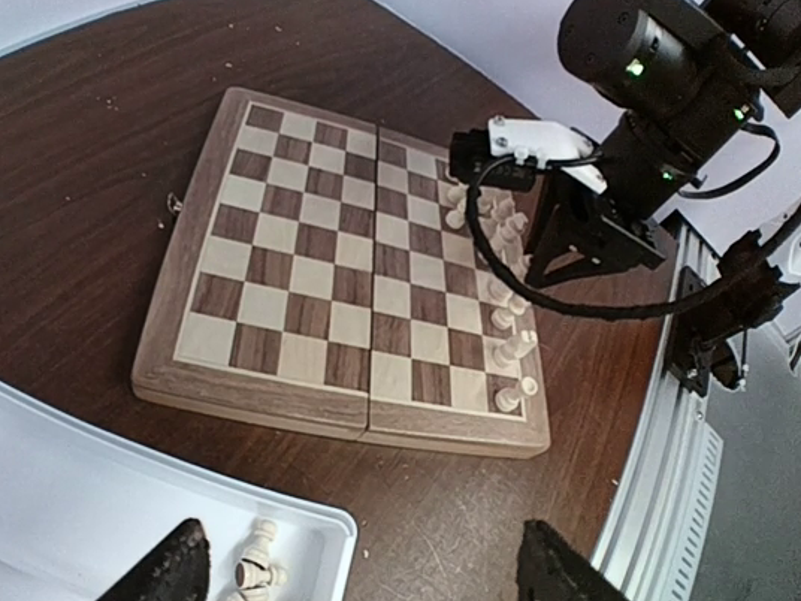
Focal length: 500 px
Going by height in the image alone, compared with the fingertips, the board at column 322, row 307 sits higher.
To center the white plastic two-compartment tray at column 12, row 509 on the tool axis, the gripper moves 7.7 inches to the left and 4.5 inches down.
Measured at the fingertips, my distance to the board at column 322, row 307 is 9.6 inches.
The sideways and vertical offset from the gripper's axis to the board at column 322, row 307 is 1.2 inches to the left and 2.4 inches down.
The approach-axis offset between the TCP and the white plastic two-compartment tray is 3.2 inches.
